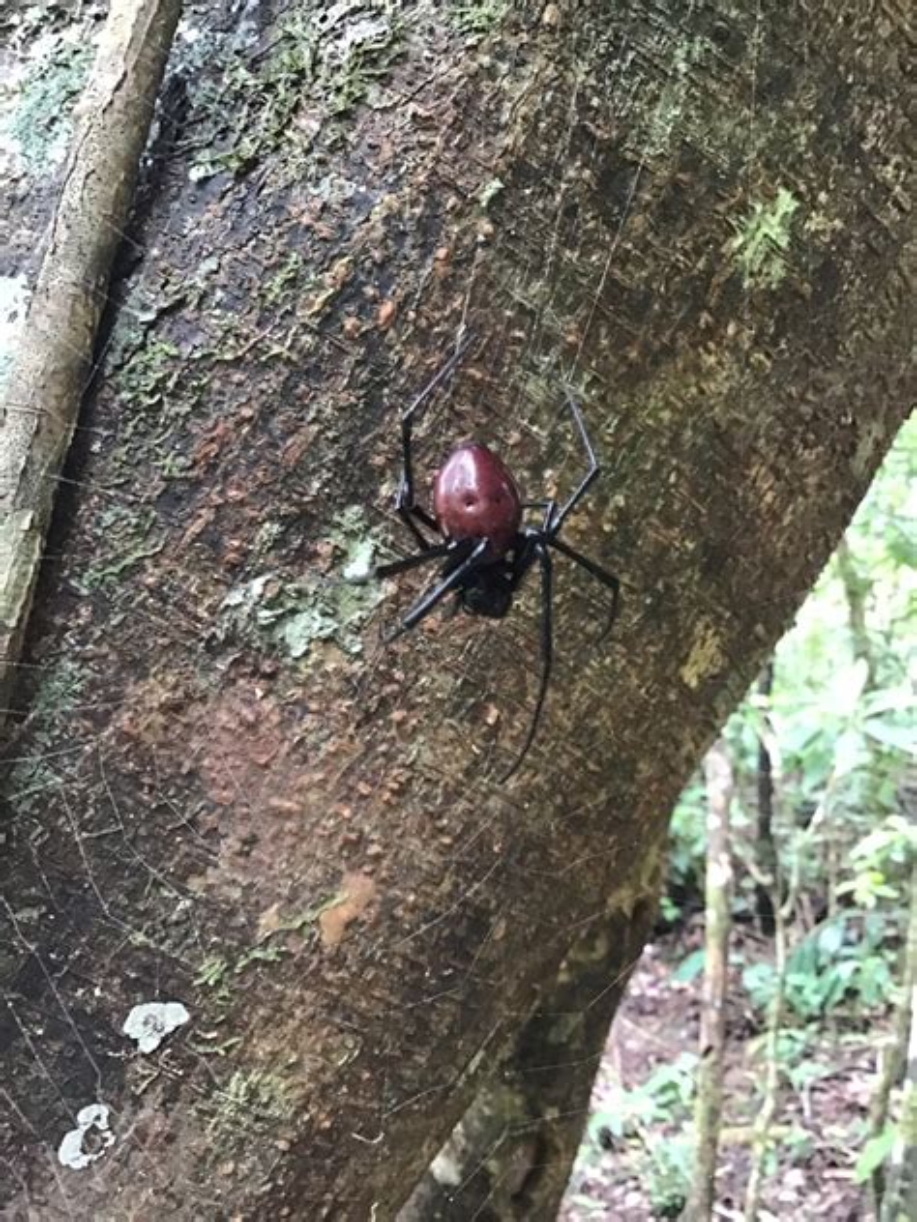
The Euclidean distance from the point at [498, 281] to the tree trunk at [712, 983] measures 2.17 m.
The direct distance between the point at [807, 306] and the point at [238, 940] works out to 0.82 m.
From the viewpoint of this photo, the tree trunk at [712, 983] is 3.66 m away.
Seen from the camera, the point at [807, 306] lies at a depth of 1.91 m.
In camera coordinates, the point at [238, 940] has a depth of 1.78 m.
The z-distance from the camera to the point at [211, 1014] is 1.78 m.
The camera sees the point at [498, 281] at a depth of 1.79 m.
